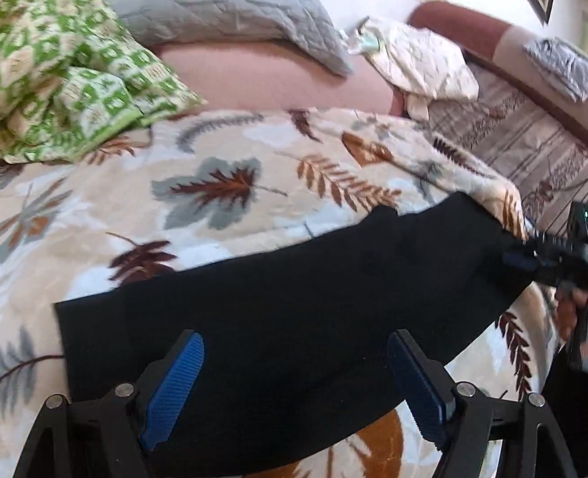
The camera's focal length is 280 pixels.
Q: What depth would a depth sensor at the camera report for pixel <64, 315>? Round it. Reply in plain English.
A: The depth of pixel <64, 315> is 14 cm.
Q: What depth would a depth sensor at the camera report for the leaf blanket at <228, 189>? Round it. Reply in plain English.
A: The depth of the leaf blanket at <228, 189> is 31 cm.
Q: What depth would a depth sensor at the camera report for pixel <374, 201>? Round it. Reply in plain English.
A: The depth of pixel <374, 201> is 36 cm.
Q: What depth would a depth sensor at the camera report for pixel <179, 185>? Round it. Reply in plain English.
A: The depth of pixel <179, 185> is 30 cm.
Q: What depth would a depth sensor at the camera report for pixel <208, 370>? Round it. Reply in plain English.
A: The depth of pixel <208, 370> is 16 cm.
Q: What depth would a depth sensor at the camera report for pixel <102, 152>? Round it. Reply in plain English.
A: The depth of pixel <102, 152> is 30 cm.
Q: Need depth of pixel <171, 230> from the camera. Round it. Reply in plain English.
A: Pixel <171, 230> is at a depth of 24 cm.
